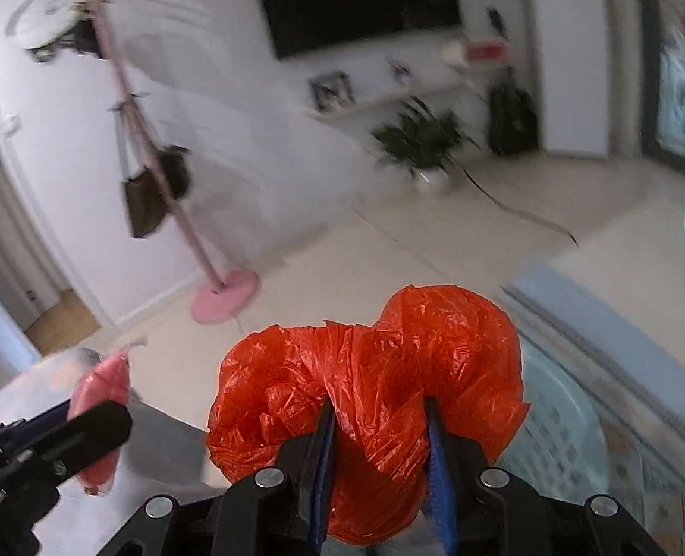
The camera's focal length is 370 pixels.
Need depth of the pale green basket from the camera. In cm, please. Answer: 24.7 cm
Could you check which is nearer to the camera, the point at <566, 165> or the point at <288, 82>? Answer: the point at <288, 82>
